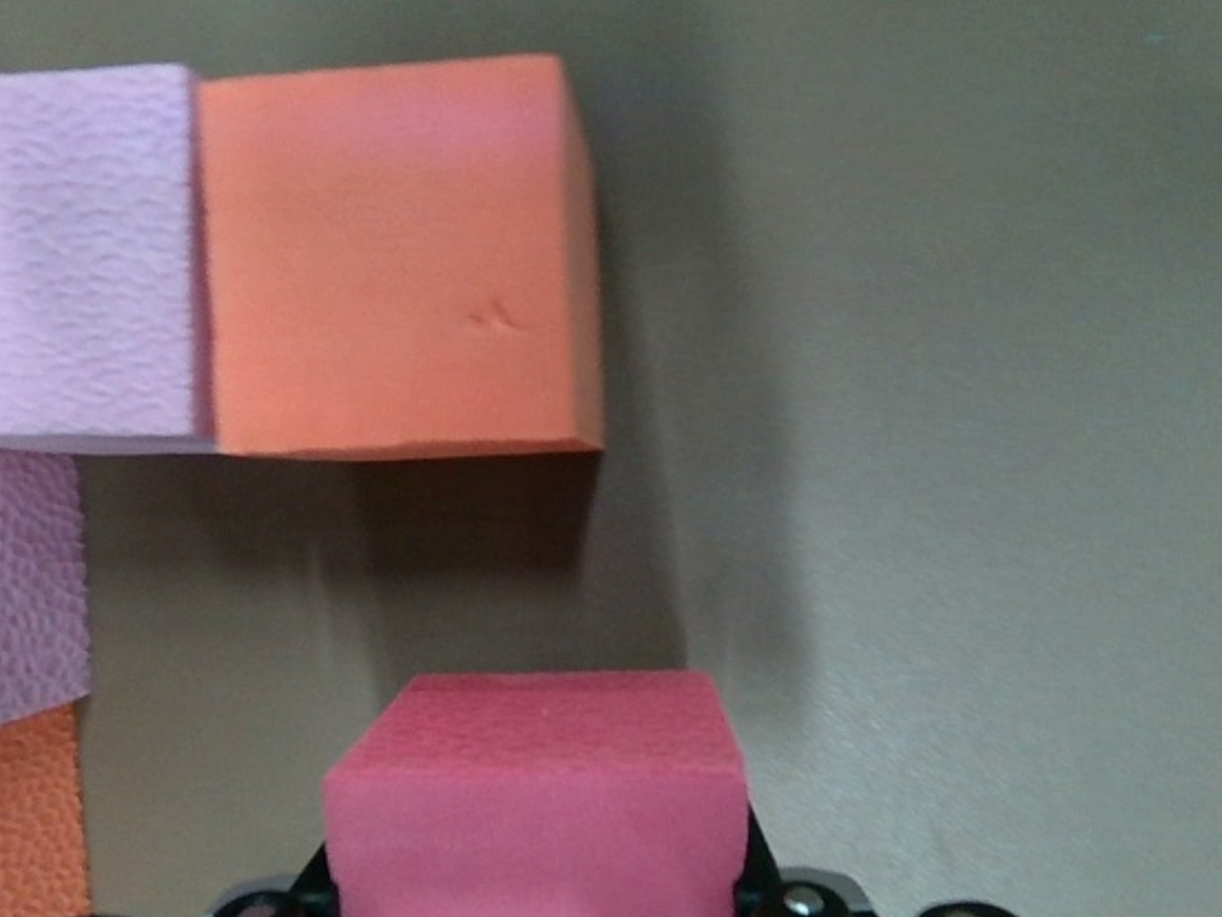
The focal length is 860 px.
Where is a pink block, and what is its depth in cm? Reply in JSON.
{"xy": [539, 831], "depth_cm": 11.8}
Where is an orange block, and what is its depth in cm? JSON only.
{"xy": [406, 269], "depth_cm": 13.5}
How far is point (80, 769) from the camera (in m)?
0.205
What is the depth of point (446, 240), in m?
0.135
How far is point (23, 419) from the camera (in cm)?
13.9
